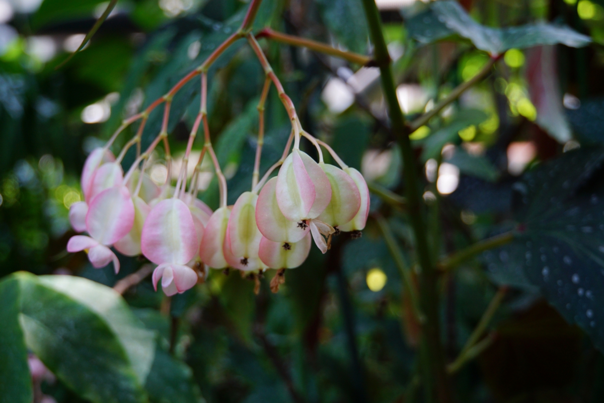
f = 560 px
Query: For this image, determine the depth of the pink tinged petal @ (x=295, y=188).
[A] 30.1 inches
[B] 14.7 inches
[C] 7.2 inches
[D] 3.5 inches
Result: C
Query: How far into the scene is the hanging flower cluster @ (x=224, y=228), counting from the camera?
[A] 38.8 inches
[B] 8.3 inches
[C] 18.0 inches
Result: B
